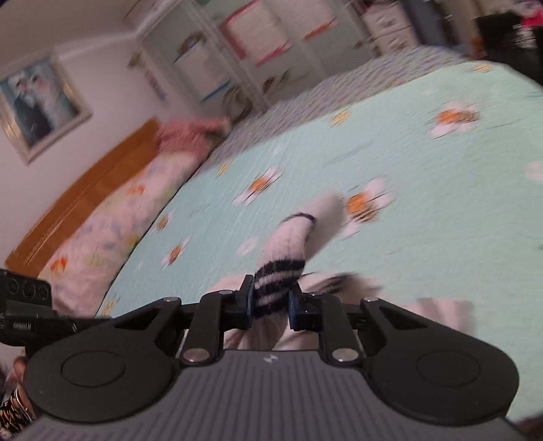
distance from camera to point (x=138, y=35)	2.1 m
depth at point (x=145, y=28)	2.0 m
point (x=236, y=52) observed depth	2.2 m
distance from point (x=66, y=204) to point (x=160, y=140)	0.8 m
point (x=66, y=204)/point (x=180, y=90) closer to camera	Point (x=66, y=204)
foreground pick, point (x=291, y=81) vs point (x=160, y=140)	Point (x=160, y=140)
